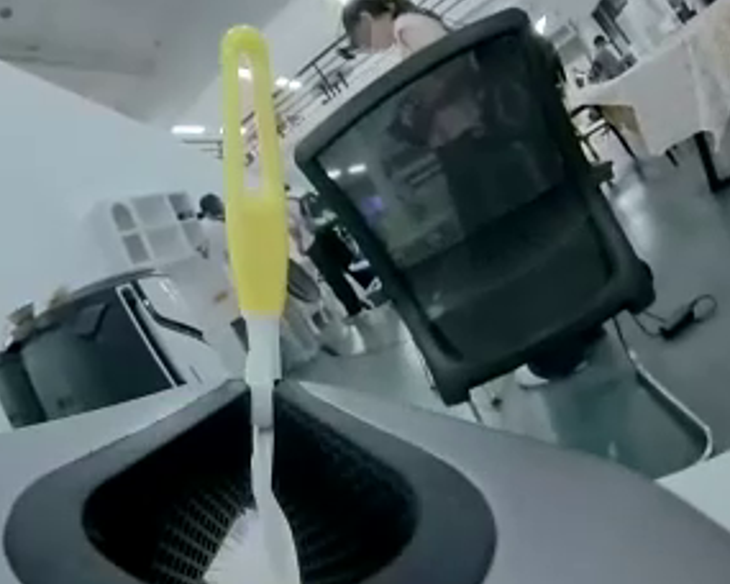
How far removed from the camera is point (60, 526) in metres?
0.048

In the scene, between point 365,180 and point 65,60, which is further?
point 65,60

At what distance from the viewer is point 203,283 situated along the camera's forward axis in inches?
124.06

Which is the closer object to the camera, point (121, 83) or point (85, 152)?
point (85, 152)

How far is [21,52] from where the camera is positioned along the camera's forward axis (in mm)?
3348

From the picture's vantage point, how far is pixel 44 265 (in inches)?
77.19

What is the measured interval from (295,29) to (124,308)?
234.93 inches

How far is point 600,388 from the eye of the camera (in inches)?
46.78

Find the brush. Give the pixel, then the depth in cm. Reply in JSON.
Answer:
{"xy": [247, 201], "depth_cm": 10.1}

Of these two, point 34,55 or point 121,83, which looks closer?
point 34,55

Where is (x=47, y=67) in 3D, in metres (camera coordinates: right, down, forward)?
(-4.648, -3.140, 3.812)

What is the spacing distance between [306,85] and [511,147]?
609.8cm

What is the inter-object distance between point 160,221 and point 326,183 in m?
2.812

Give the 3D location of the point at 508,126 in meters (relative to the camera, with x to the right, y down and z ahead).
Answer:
(0.265, -0.277, 0.645)

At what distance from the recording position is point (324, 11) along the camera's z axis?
5.146 m

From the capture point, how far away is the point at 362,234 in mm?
768

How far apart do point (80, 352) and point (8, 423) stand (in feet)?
2.855

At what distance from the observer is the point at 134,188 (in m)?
2.958
